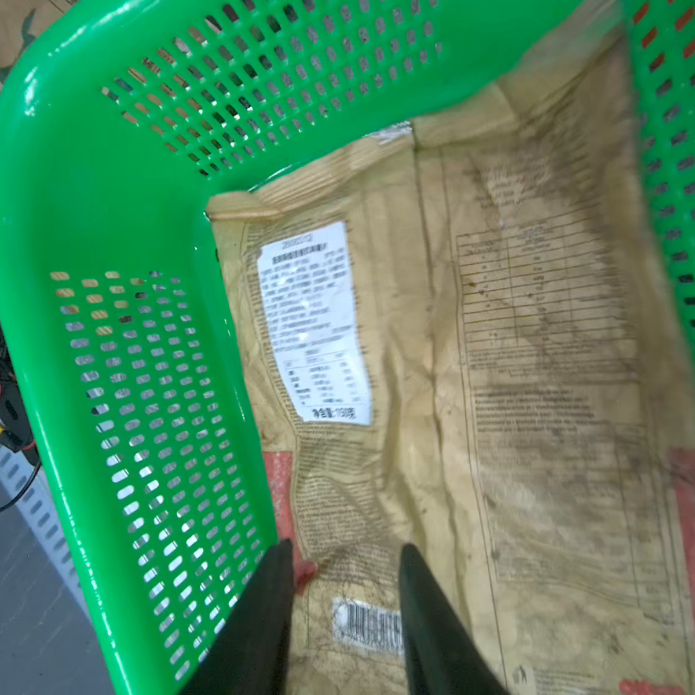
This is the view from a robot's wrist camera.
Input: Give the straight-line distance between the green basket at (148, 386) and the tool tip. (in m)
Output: 0.139 m.
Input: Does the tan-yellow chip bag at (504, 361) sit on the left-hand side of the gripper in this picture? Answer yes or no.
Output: No.
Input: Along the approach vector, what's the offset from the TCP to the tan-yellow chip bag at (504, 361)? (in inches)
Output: 3.4 in.
